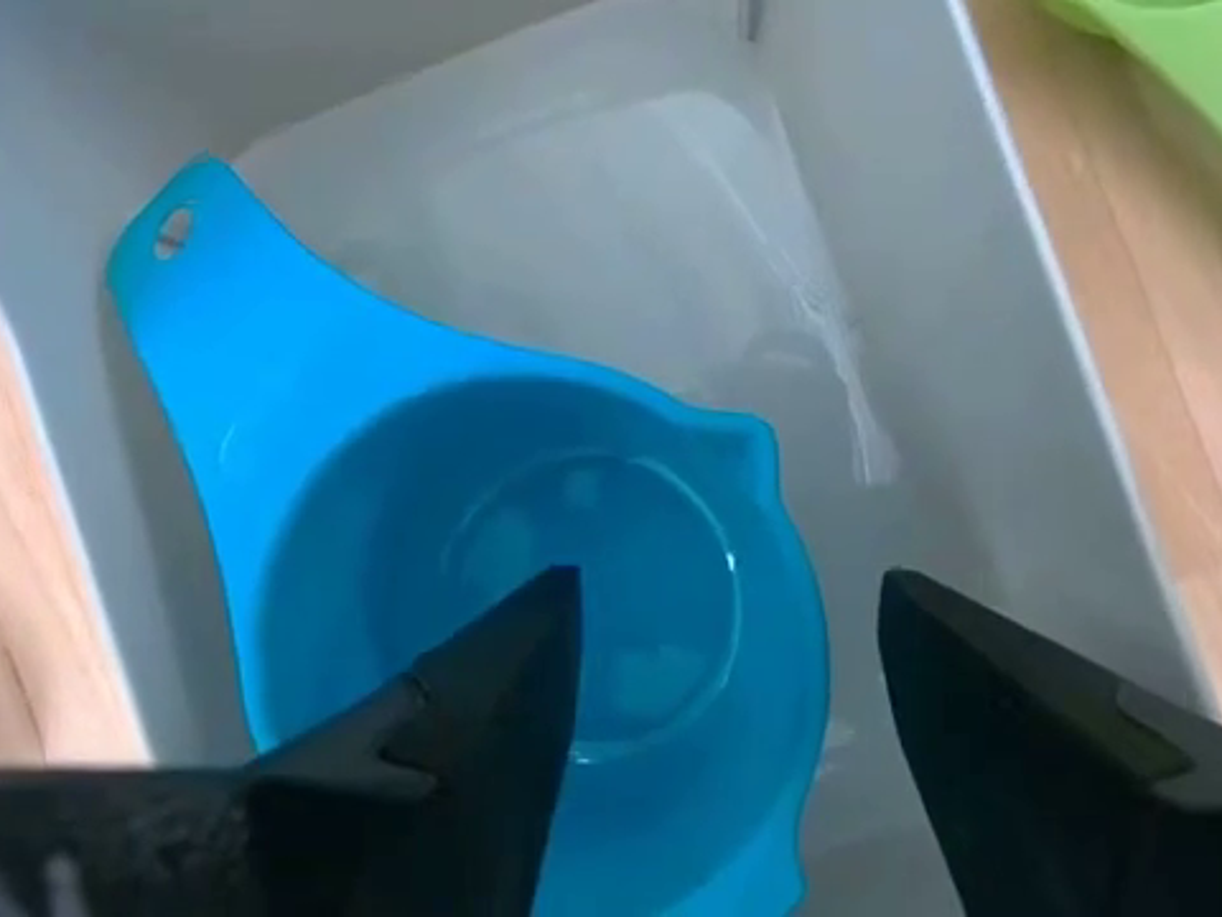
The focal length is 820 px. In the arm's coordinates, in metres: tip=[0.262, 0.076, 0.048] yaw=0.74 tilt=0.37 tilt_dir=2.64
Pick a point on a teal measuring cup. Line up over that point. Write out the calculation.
Teal measuring cup: pixel (647, 576)
Spot straight below the gripper: (751, 558)
Offset right in the picture ≈ -0.020 m
Offset up in the picture ≈ -0.004 m
Picture right, in the arm's axes = (cos(yaw), sin(yaw)) = (cos(0.74), sin(0.74)) = (0.738, 0.674)
Picture up, in the arm's axes = (-sin(yaw), cos(yaw)) = (-0.674, 0.738)
Move = offset right × picture right + offset up × picture up = -0.020 × (0.738, 0.674) + (-0.004) × (-0.674, 0.738) = (-0.012, -0.016) m
Goal = tip + move = (0.262, 0.076) + (-0.012, -0.016) = (0.250, 0.060) m
Distance to move = √((-0.012)² + (-0.016)²) = 0.02000 m
Lined up already (within 0.02 m)? 0.02000 ≥ 0.02, so no
